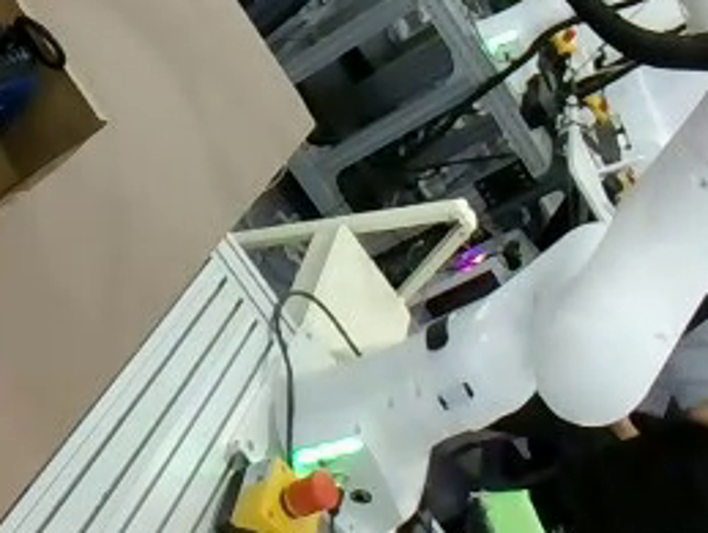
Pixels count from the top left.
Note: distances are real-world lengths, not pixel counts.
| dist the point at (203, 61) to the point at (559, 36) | 207 cm |
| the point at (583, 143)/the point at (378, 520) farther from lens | the point at (583, 143) |
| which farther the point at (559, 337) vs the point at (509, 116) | the point at (509, 116) |
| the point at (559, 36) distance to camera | 280 cm |
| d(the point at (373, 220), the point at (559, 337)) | 75 cm |
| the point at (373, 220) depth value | 157 cm |
